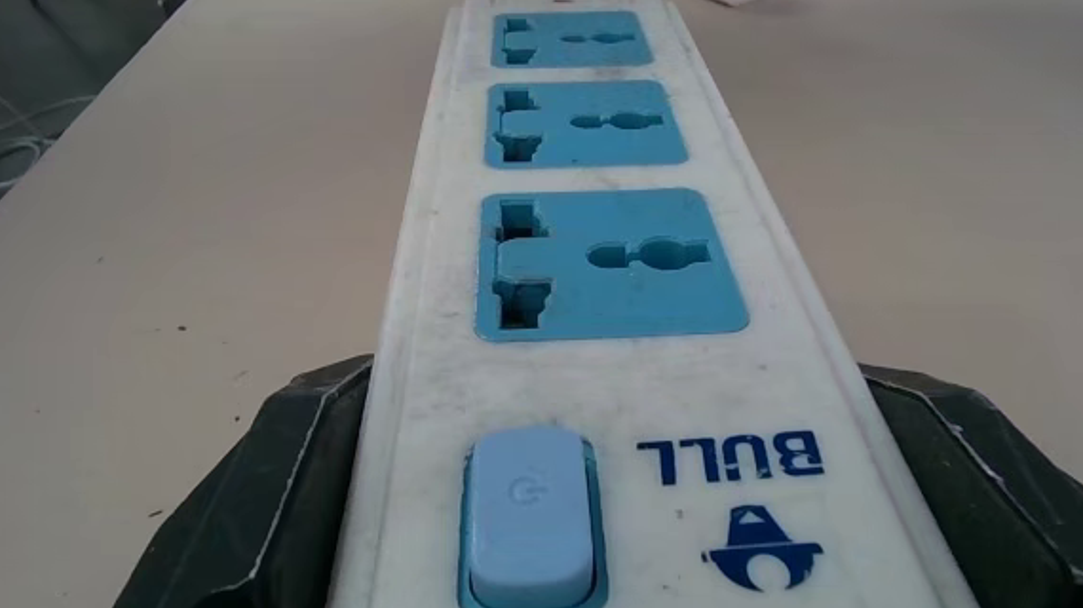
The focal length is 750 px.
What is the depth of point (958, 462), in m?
0.07
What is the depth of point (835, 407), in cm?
7.6
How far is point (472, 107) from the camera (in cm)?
13.2
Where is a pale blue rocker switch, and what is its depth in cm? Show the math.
Pixel: (531, 521)
Edges: (464, 519), (589, 519)
Size in pixels = 589 − 464 = 125 px
Physical size ≈ 1.1 cm
Depth = focal length × physical size / size in pixels = 750 × 1.1 / 125 = 6.6 cm
